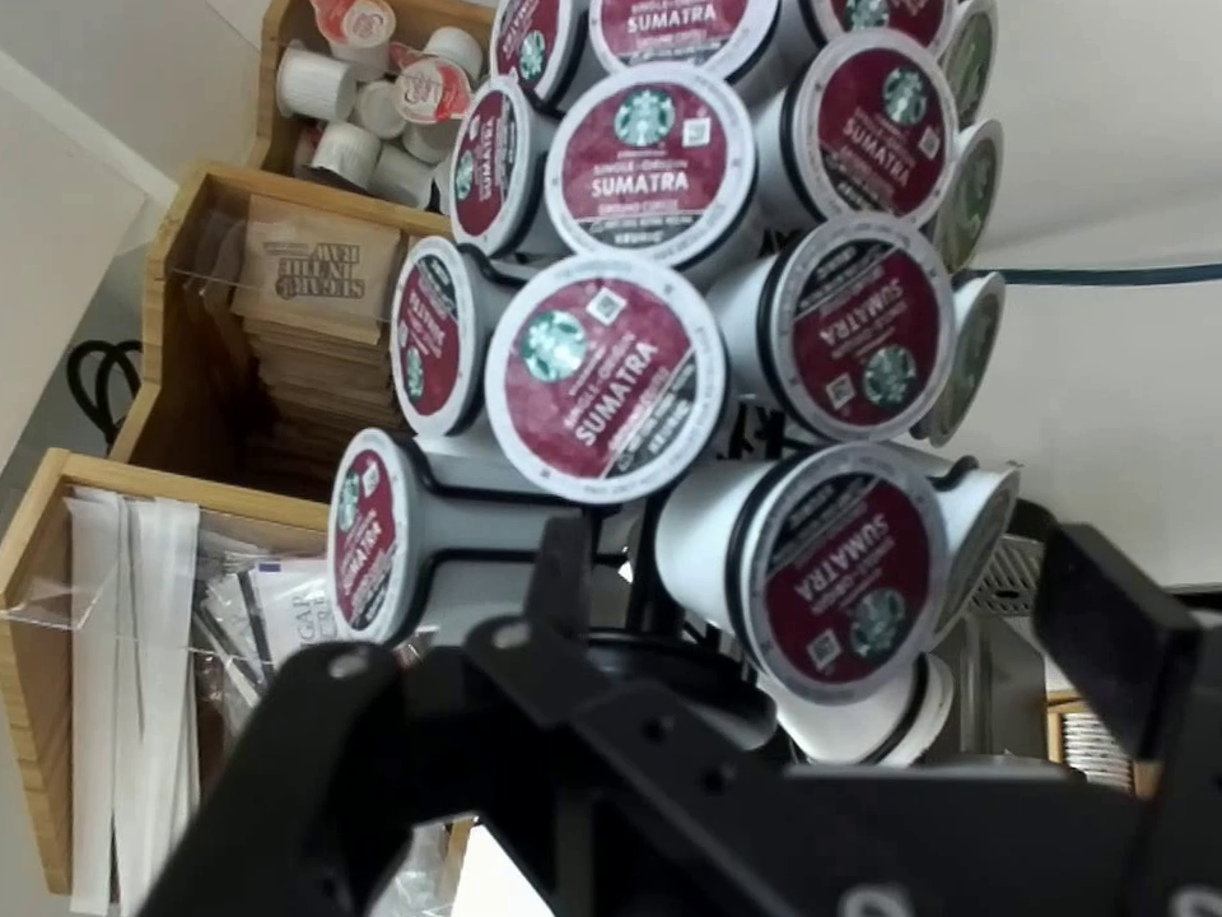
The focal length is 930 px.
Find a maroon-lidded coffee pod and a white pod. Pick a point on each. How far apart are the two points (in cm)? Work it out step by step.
Maroon-lidded coffee pod: at (856, 125), depth ≈ 19.6 cm
White pod: at (800, 539), depth ≈ 17.0 cm
Offset in the image plane ≈ 8.6 cm
Depth offset = 19.6 - 17.0 = 2.6 cm
Distance = sqrt(offset in the image plane^2 + depth offset^2) = sqrt(8.6^2 + 2.6^2) = 9.0 cm
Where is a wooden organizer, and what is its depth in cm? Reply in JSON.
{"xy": [256, 517], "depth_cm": 33.1}
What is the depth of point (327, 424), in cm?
46.2
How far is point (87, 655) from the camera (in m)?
0.356
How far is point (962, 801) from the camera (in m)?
0.092
